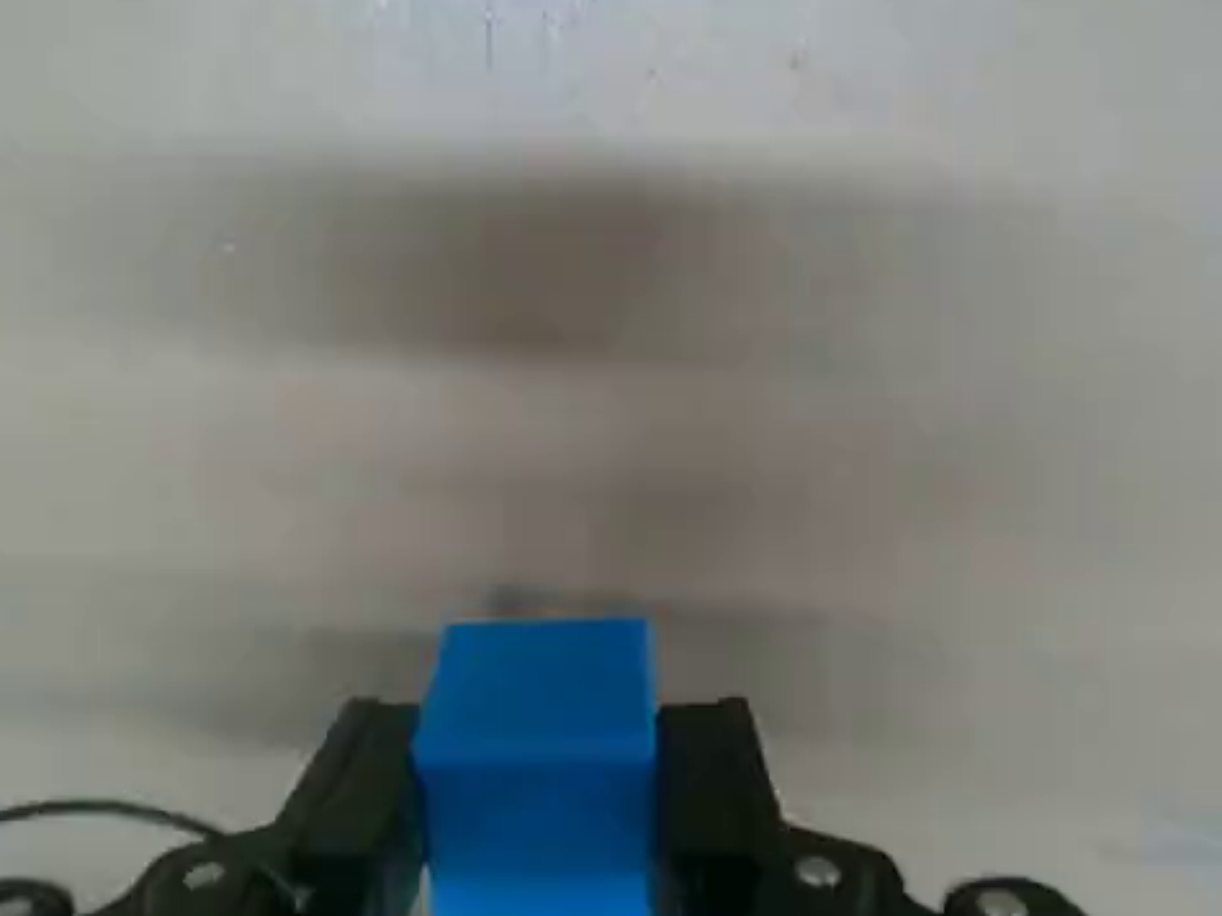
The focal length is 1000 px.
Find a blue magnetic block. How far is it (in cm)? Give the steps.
Location: (536, 775)
Edge pixels: (421, 779), (652, 774)
Span in the image = √((652 − 421)² + (779 − 774)²) = 231 px
Physical span ≈ 2.9 cm
Distance from the camera = focal length × physical span / span in the image = 1000 × 2.9 / 231 = 12.6 cm
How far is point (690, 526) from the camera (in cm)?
18.5
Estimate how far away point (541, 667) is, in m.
0.142
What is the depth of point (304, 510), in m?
0.183
